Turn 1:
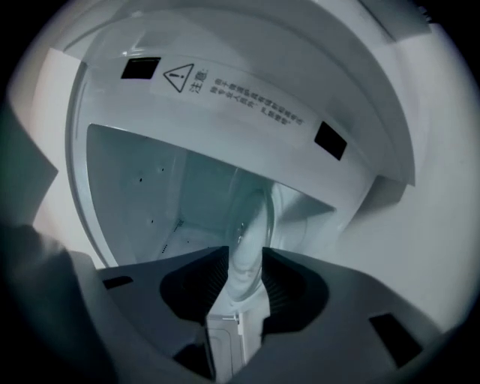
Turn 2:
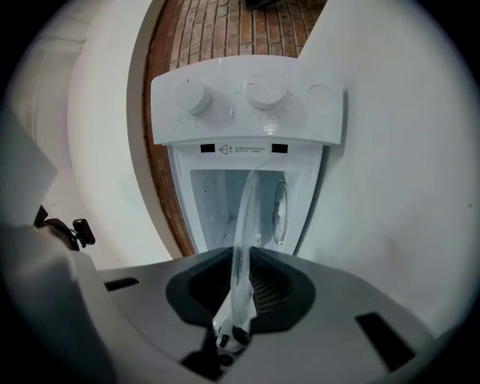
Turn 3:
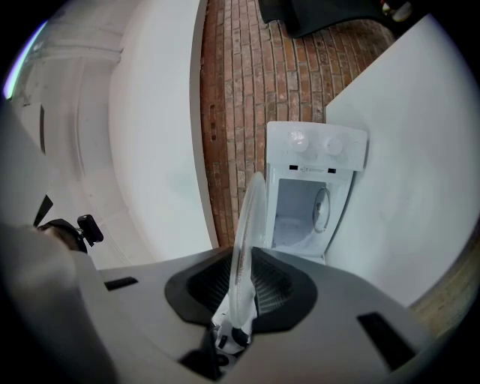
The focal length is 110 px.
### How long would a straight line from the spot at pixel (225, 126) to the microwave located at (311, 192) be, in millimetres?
589

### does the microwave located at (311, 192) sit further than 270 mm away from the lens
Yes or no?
yes

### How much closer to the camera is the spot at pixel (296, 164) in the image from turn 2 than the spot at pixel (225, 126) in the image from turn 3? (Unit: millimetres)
453

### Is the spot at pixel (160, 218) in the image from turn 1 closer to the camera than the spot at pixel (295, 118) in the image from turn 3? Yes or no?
yes

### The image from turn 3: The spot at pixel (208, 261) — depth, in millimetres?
73

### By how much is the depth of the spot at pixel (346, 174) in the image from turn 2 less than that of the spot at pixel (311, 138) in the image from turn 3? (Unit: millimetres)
88

